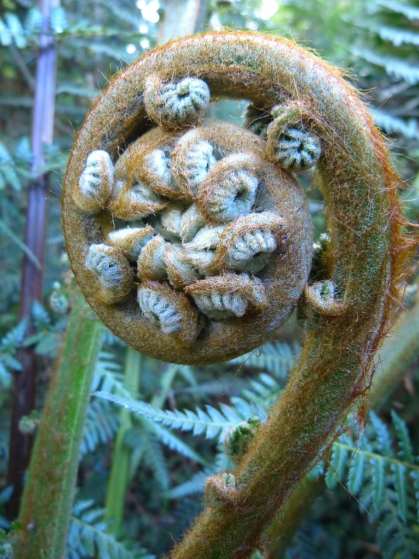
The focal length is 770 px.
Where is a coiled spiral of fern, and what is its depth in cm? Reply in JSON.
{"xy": [208, 197], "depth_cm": 23.7}
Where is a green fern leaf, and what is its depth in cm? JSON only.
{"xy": [179, 418], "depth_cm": 32.4}
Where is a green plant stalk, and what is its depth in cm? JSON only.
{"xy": [122, 448], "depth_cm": 40.1}
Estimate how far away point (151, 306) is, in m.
0.239
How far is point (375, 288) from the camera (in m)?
0.243
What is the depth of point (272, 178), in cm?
24.1
